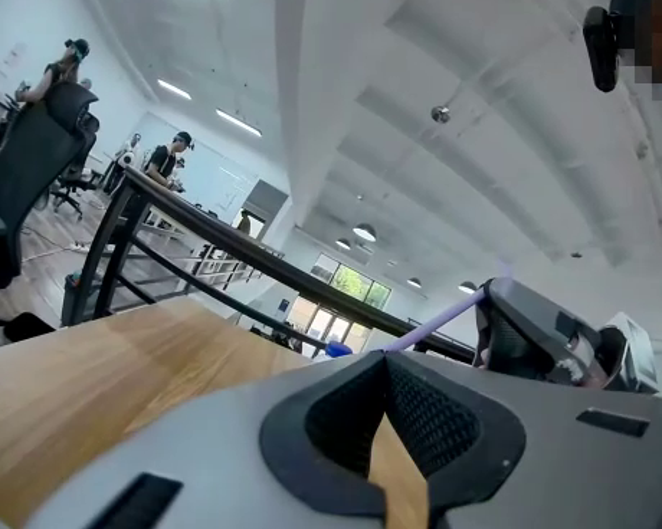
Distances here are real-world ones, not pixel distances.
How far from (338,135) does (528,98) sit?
10.518ft

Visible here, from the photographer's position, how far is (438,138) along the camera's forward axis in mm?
2947

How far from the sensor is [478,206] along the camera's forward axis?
3.781 metres

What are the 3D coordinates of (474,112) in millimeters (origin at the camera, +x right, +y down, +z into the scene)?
(1864, -2113, 2145)

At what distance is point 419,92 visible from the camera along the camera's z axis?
7.743ft

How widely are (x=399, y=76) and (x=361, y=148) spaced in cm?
190.8

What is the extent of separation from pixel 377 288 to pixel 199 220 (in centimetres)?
612.4

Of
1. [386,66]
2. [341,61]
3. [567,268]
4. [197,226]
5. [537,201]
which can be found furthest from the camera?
[567,268]

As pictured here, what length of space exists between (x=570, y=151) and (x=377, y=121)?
3101 millimetres

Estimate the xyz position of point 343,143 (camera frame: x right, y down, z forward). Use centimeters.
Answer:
(17.9, -261.1, 430.1)

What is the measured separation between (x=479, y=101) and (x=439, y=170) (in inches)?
64.37

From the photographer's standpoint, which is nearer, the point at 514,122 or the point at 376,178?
the point at 514,122

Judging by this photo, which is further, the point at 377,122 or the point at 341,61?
the point at 377,122

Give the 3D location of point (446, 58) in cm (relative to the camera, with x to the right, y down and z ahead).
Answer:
(115.7, -233.0, 159.1)

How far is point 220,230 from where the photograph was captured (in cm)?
89.0

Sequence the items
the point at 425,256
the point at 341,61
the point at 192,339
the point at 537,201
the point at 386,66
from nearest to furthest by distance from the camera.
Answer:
the point at 192,339 < the point at 341,61 < the point at 386,66 < the point at 537,201 < the point at 425,256

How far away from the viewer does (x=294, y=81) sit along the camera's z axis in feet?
4.694

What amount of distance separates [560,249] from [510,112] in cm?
359.5

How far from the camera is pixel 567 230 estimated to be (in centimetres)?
263.9

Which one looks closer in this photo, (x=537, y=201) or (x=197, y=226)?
(x=197, y=226)

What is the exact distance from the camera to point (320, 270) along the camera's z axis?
250.45 inches

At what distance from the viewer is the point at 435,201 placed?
174.00 inches

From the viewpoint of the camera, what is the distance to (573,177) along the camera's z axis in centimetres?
181.2
